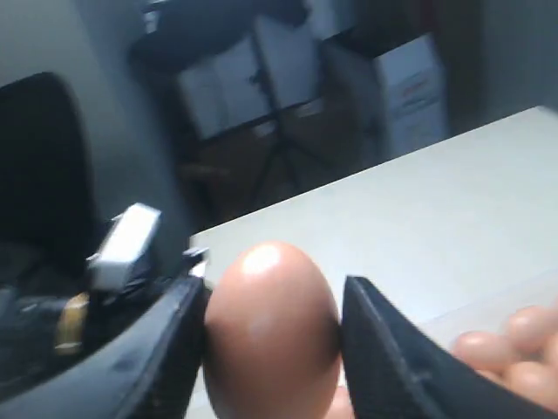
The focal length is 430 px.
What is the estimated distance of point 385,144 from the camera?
1795 millimetres

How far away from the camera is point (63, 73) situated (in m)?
1.299

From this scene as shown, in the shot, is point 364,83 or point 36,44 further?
point 364,83

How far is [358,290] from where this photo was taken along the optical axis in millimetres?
108

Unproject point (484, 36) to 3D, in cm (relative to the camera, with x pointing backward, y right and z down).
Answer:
(-174.2, 82.9, -62.3)

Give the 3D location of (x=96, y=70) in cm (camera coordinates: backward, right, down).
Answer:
(-131.0, -54.9, -36.6)

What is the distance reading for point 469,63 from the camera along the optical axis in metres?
1.771

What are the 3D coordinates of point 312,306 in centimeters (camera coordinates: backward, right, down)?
(-10.3, 0.8, 2.8)

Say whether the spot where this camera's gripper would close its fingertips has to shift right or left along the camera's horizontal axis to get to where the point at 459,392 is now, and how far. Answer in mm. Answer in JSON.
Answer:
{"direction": "right", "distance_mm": 30}

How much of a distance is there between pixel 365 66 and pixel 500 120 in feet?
2.975

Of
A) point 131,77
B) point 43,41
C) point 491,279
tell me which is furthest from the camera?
point 131,77

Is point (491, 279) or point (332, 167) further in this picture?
point (332, 167)

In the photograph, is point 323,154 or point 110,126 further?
point 323,154

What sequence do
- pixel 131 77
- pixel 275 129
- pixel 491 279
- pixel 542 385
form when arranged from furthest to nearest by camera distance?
pixel 275 129
pixel 131 77
pixel 491 279
pixel 542 385

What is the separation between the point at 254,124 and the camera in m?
1.880

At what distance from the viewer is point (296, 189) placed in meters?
2.083

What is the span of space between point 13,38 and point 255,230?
97.2 cm

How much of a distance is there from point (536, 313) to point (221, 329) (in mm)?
432

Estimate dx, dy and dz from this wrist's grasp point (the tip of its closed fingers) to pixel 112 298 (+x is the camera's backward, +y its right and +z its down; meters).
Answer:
(-0.281, -0.153, 0.068)

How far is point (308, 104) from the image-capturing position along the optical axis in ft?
6.345

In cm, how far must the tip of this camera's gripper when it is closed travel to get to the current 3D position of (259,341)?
3.8

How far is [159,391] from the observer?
77mm

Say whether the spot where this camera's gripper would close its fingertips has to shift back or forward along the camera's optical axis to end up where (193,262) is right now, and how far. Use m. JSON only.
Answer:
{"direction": "forward", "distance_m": 0.315}

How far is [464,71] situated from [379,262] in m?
1.427

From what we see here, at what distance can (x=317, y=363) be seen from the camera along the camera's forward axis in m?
0.075

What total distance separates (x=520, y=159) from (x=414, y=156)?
0.610 ft
